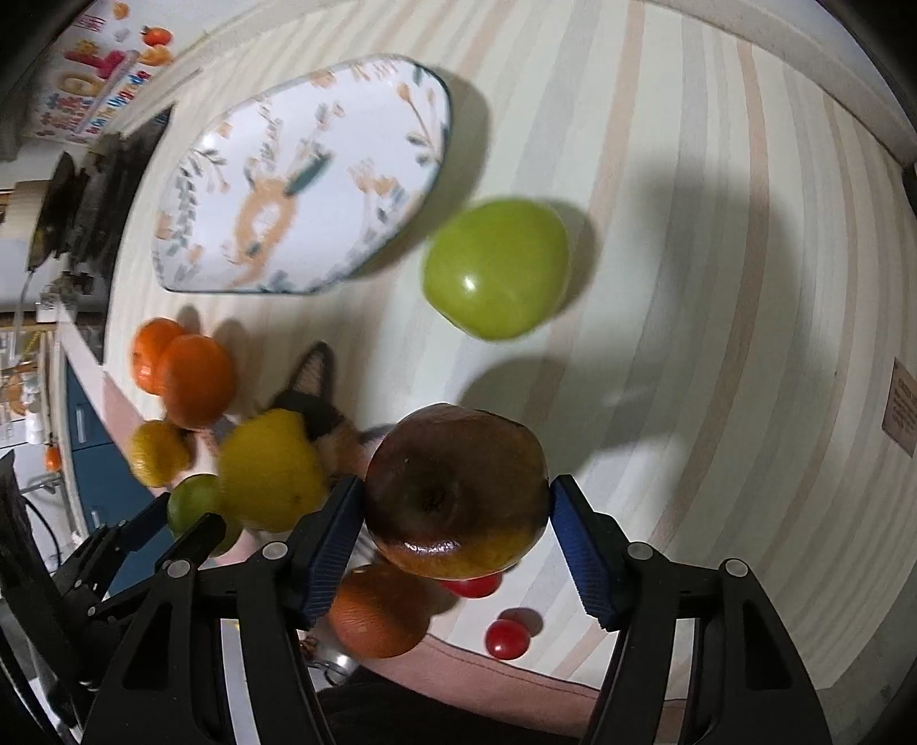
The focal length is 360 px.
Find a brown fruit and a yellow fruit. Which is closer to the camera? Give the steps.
Brown fruit: pixel (457, 502), depth ≈ 9.1 cm
Yellow fruit: pixel (272, 477), depth ≈ 14.7 cm
Depths: 9.1 < 14.7
Closer: brown fruit
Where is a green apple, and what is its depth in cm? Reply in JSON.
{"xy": [498, 265], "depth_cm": 10.4}
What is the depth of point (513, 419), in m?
0.152
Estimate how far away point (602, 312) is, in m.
0.137
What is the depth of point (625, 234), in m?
0.130
